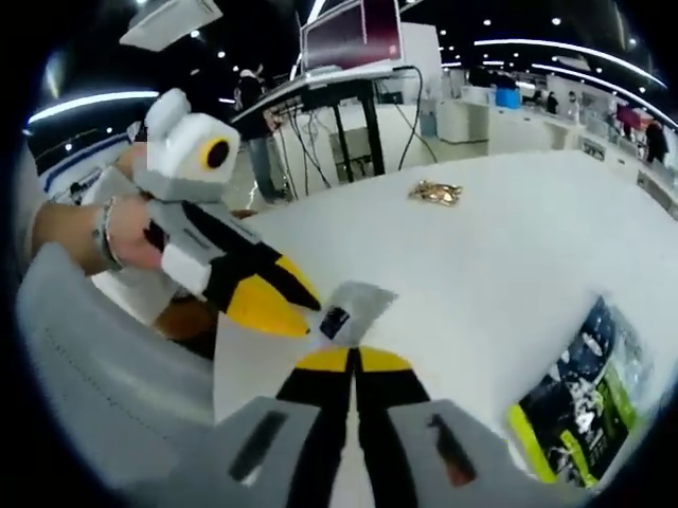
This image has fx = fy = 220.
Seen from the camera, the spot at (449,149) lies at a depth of 2.75 m.
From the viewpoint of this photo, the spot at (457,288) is 0.16 m away.
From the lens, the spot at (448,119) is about 2.84 m away.
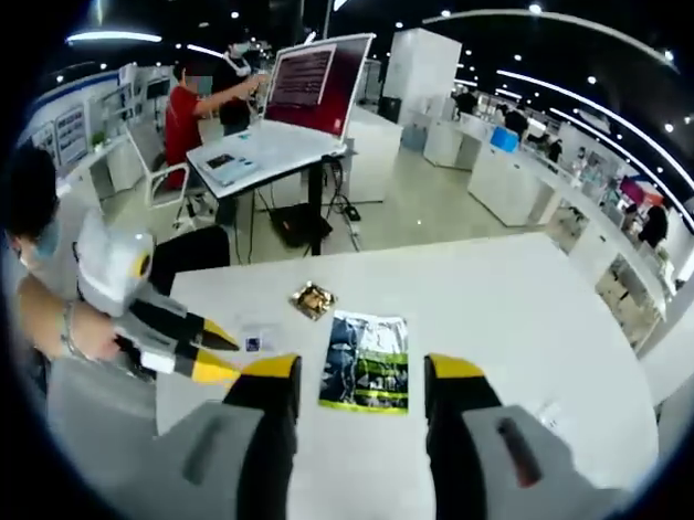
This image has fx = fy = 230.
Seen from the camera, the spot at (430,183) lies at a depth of 2.79 m.
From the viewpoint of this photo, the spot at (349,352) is 0.32 m away.
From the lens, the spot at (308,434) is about 0.22 m away.
